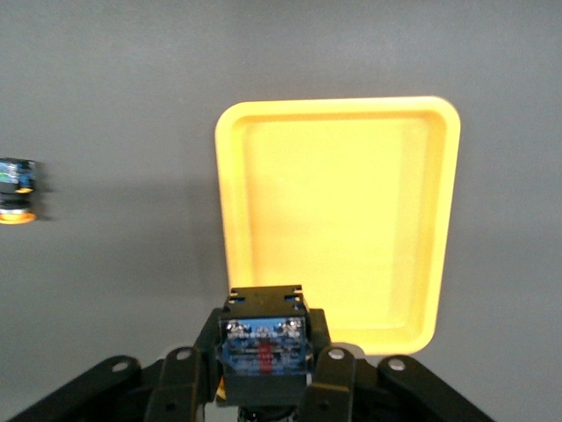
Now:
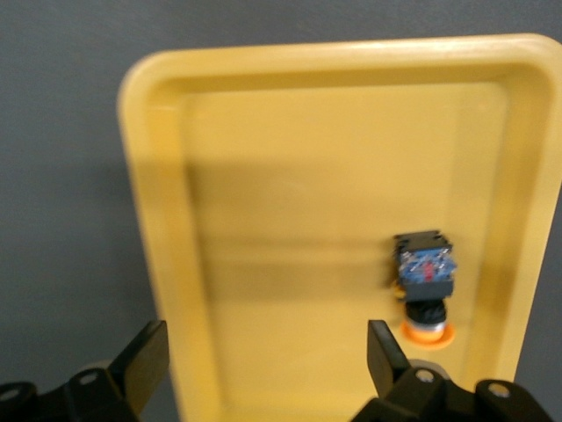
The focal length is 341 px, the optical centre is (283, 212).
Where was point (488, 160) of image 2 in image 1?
[419, 160]
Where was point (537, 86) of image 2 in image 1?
[439, 121]
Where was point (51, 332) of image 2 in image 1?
[142, 277]
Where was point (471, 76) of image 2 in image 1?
[407, 115]
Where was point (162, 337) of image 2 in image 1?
on the gripper
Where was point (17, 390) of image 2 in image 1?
on the gripper
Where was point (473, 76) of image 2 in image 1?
[408, 115]
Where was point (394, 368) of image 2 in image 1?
on the gripper
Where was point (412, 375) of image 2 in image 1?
on the gripper
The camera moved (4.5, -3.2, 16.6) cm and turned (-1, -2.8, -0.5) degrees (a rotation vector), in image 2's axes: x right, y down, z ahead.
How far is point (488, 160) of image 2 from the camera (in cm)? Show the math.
In image 1: (419, 160)
Lens distortion: small
Corrected for the turn = (419, 160) rotated by (1, 2.8, 0.5) degrees = (440, 154)
Disparity in x = 440 - 488 = -48 px
Pixels from centre = 440 - 283 = 157 px
Depth = (focal length · move right - pixels from centre · move ahead) / disparity = (341 · 4.5 - 157 · 16.6) / (-48) = (1534.5 - 2606.2) / (-48) = -1071.7 / (-48) = 22.3 cm
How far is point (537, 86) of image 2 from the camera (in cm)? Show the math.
In image 1: (439, 121)
Lens distortion: small
Corrected for the turn = (439, 121) rotated by (1, 2.8, 0.5) degrees = (461, 114)
Disparity in x = 461 - 537 = -76 px
Pixels from centre = 461 - 283 = 178 px
Depth = (focal length · move right - pixels from centre · move ahead) / disparity = (341 · 4.5 - 178 · 16.6) / (-76) = (1534.5 - 2954.8) / (-76) = -1420.3 / (-76) = 18.7 cm
